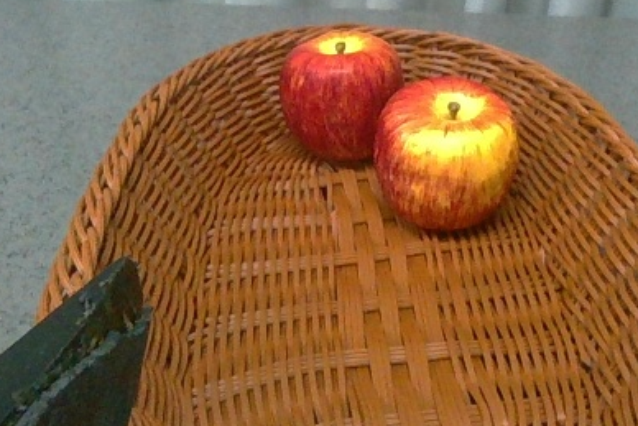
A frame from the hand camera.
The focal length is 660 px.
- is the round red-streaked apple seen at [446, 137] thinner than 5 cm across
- no
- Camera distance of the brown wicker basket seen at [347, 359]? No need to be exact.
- 26 cm
